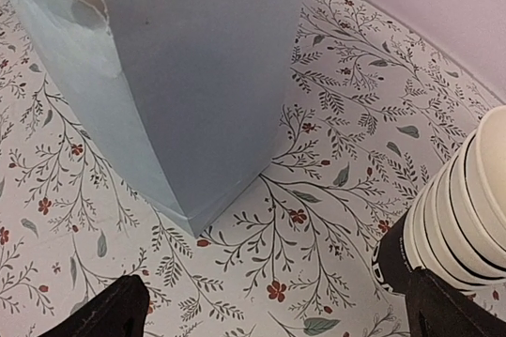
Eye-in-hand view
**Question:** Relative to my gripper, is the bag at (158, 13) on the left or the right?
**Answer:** Hmm, left.

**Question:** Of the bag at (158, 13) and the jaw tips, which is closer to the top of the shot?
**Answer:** The bag at (158, 13) is nearer the top of the shot than the jaw tips.

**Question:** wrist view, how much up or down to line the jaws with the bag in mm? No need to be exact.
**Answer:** Offset is 81 mm up.

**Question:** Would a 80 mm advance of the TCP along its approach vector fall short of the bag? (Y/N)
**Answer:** N

